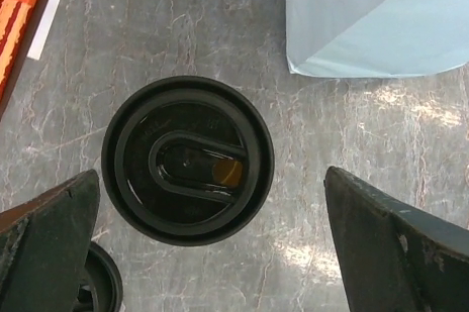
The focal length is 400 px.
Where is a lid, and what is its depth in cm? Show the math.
Position in the image: (188, 147)
Opposite edges: (102, 161), (273, 161)
Span in the image = 273 − 102 = 171 px
True span ≈ 8.7 cm
Depth = focal length × true span ÷ span in the image = 400 × 8.7 ÷ 171 = 20.4 cm
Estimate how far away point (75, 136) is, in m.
0.317
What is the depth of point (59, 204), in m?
0.111
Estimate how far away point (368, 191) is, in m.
0.118
